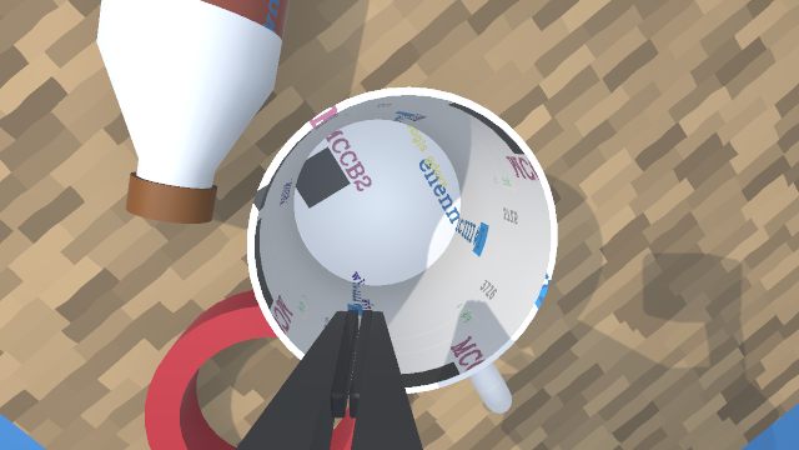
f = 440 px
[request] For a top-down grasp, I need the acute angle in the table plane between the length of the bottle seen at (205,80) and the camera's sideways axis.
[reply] 77°.
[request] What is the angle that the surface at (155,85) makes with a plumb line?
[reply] 65°.
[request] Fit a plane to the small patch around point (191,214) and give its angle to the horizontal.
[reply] 45°.
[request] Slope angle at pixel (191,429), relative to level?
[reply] 90°.
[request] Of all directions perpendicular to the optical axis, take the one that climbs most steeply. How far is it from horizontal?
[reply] 13°.
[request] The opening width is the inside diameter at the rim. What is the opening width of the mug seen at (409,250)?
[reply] 3.3 inches.
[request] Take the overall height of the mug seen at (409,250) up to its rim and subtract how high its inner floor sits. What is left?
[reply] 3.5 inches.
